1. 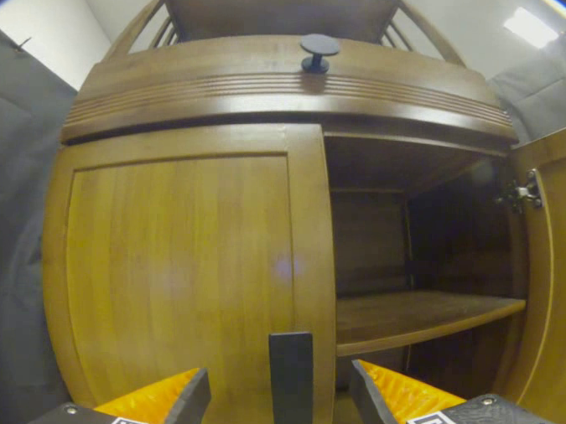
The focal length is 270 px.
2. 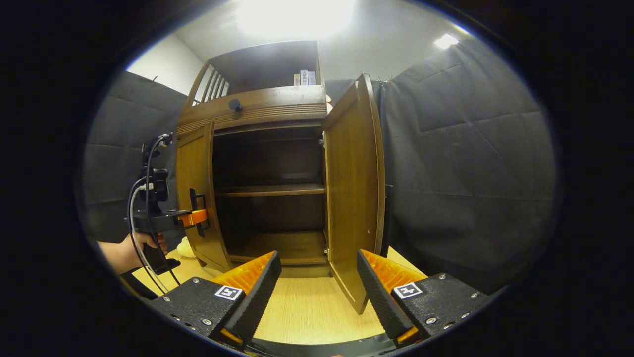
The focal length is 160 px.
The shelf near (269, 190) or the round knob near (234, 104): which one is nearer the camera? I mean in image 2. That would be the round knob.
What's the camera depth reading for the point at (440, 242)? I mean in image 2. Estimated at 554 millimetres.
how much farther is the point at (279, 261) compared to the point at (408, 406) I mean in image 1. Just about 130 millimetres.
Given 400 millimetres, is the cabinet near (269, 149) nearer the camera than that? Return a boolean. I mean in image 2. false
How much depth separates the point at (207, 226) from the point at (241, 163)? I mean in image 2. My estimate is 458 millimetres.
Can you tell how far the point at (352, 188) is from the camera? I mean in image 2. The camera is 282 millimetres from the point at (352, 188).
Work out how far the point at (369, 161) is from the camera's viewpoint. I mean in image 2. About 205 millimetres.
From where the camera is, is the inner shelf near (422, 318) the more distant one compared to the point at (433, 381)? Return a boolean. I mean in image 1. false
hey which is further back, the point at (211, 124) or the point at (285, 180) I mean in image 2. It would be the point at (285, 180).
